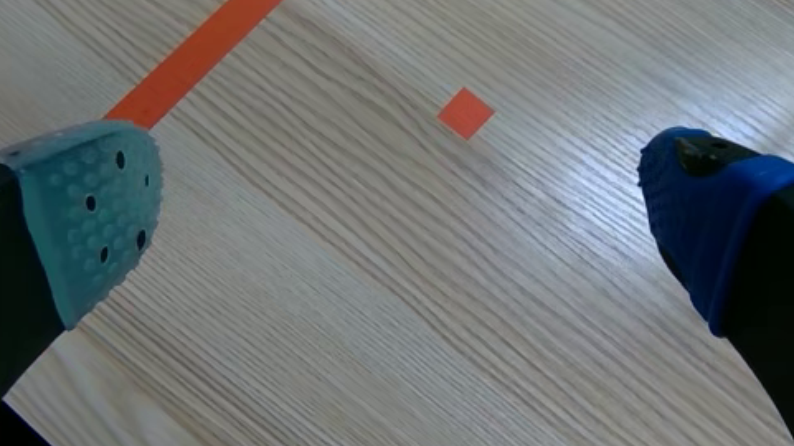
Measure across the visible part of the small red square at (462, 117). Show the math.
Physical size ≈ 2.0 cm
Opposite edges: (452, 130), (477, 99)
Apparent size = √((477 - 452)² + (130 - 99)²) = 40 px
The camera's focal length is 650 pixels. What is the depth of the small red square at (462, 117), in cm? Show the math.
Distance from the camera = focal length × physical size / apparent size = 650 × 2.0 / 40 = 32.5 cm
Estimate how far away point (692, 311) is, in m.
0.293
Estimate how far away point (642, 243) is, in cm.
30.2
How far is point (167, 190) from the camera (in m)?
0.285
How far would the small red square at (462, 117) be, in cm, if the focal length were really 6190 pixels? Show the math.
Distance from the camera = focal length × physical size / apparent size = 6190 × 2.0 / 40 = 309.5 cm
